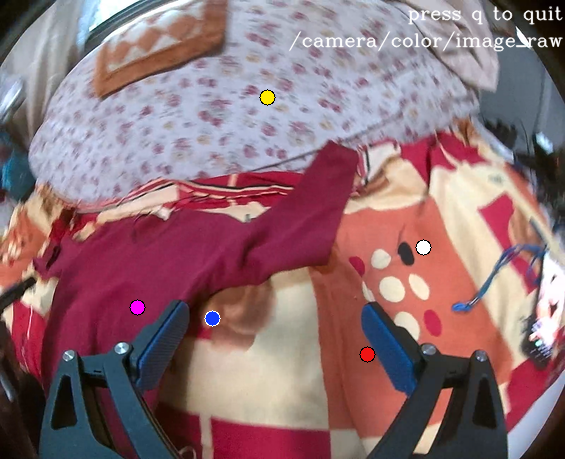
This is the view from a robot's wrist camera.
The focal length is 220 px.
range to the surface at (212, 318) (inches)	9.1
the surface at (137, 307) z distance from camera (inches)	9.3
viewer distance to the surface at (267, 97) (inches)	15.2
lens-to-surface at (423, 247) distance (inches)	9.5
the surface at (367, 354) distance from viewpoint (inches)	7.2
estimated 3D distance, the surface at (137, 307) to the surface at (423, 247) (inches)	15.4
